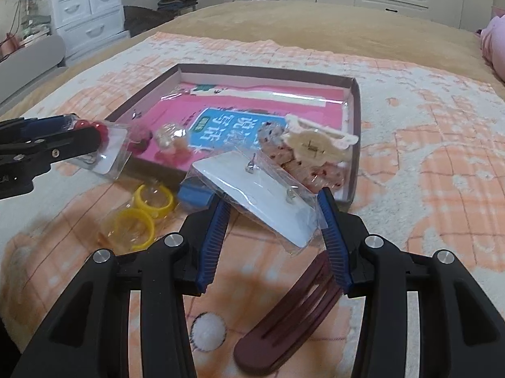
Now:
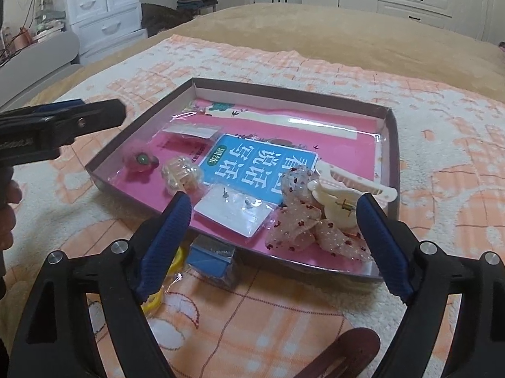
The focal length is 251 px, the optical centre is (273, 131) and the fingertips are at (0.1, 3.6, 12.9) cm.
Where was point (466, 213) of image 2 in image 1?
[431, 163]
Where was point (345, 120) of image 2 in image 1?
[315, 91]
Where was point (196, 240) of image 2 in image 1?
[185, 179]
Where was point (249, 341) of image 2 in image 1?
[235, 271]
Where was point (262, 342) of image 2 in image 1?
[246, 271]
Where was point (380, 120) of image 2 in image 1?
[346, 90]
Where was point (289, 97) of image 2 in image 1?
[264, 75]
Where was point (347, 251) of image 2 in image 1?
[313, 181]
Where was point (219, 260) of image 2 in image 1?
[204, 192]
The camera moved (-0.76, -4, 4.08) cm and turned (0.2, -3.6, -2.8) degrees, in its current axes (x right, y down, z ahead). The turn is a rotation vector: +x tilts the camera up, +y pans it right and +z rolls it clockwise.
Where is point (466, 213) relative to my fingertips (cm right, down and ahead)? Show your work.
Match in image 1: (431, 163)
Lens distortion: too large to triangulate
Depth by eye ≈ 19.4 cm
Right of the camera ≈ 20.3 cm
Down from the camera ≈ 8.6 cm
Offset = (right, down, depth) - fingertips = (20.3, 8.6, 19.4) - (0.1, 3.6, 12.9) = (20.2, 5.0, 6.5) cm
Between the fingers? no
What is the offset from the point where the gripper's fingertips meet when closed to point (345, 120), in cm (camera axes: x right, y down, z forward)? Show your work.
Match in image 1: (315, 91)
Lens distortion: small
Corrected for the turn = (315, 91) rotated by (-0.2, 3.6, 2.8) degrees = (333, 94)
Shift in y = 94 - 120 = -26 px
Pixels from centre = 94 - 131 = -37 px
Depth = (focal length * move down - pixels from centre * move ahead) / shift = (251 * (-4) - (-37) * 4.08) / (-26) = (-1004 - (-150.96)) / (-26) = -853.04 / (-26) = 32.8 cm
Right of the camera ≈ 9.6 cm
Down from the camera ≈ -1.5 cm
Offset = (right, down, depth) - fingertips = (9.6, -1.5, 32.8) - (0.1, 3.6, 12.9) = (9.5, -5.1, 19.9) cm
Between the fingers? no
